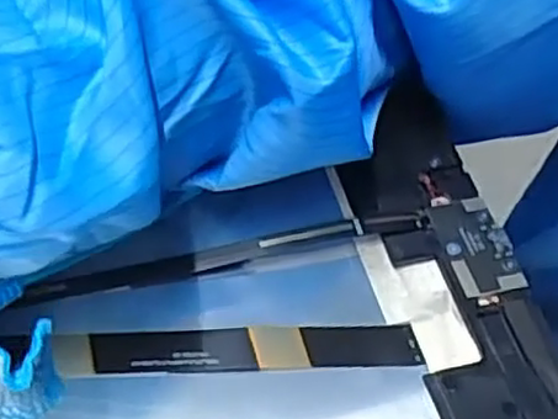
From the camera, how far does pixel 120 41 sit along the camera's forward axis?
0.648 ft

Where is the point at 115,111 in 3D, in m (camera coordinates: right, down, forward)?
(-0.039, -0.023, 0.195)

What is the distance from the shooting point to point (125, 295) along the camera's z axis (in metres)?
0.249

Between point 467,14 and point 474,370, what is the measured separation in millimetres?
103

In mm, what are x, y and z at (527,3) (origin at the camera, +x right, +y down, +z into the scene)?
(73, -60, 246)

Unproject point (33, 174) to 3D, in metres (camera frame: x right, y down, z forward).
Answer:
(-0.053, -0.007, 0.176)

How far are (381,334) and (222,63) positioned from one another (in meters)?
0.093

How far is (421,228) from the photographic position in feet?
0.872

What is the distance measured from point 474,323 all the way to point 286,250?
6.2 centimetres

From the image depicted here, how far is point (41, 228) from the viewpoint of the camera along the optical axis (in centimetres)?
17.8

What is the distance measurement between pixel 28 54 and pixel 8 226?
4.1cm

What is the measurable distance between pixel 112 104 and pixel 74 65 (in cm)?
1.3

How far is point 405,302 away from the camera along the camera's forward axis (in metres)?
0.252

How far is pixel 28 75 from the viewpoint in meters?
0.188

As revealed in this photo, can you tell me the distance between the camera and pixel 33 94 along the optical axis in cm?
19.0

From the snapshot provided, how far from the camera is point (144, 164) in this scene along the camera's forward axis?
19.7 centimetres

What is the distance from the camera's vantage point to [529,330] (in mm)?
247
